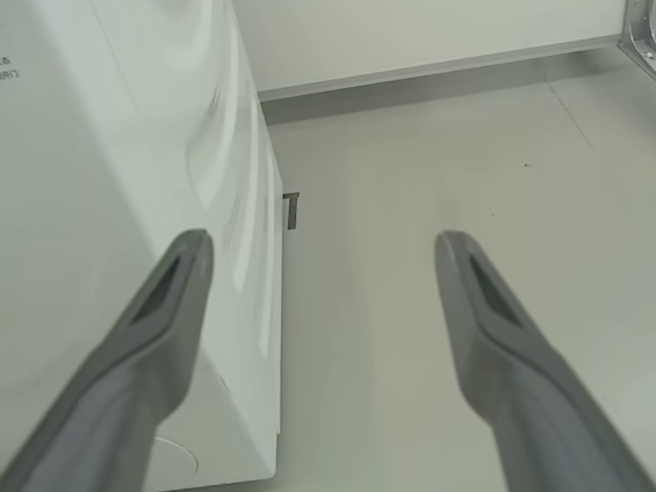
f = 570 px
1. what depth is the spot at pixel (453, 257) at
4.1 inches
2. closer one? the spot at pixel (249, 471) / the spot at pixel (546, 202)
the spot at pixel (249, 471)
3. Camera-to-spot at pixel (606, 474) range?
2.6 inches
4. camera to the spot at pixel (137, 446) distance pls
2.9 inches
5. How far do you reckon the spot at pixel (546, 202) is from the spot at pixel (249, 471)?
19.1 inches
6. How far away from the viewer does the spot at pixel (634, 121) sit?
32.1 inches
7. Distance of the spot at pixel (614, 22) from camera < 73 inches? (yes/no)
yes
